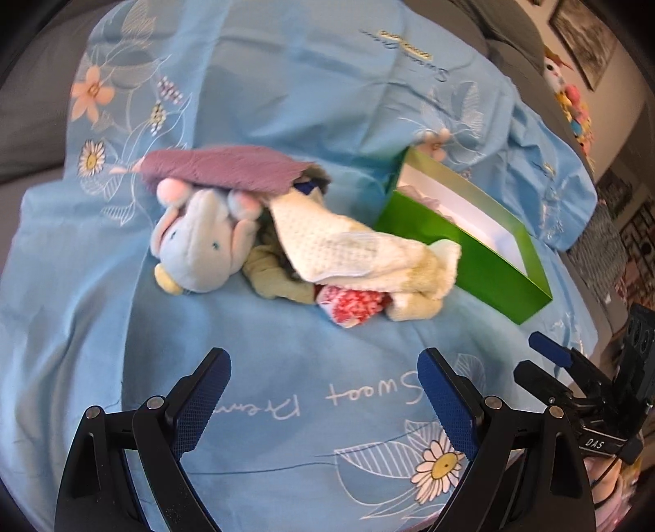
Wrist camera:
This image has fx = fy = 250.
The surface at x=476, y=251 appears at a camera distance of 24.6 cm.
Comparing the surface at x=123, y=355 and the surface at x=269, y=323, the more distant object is the surface at x=269, y=323.
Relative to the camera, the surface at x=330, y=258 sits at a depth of 18.1 cm.
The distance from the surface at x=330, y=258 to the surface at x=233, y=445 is 15.0 cm.
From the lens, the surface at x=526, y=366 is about 12.3 cm away.
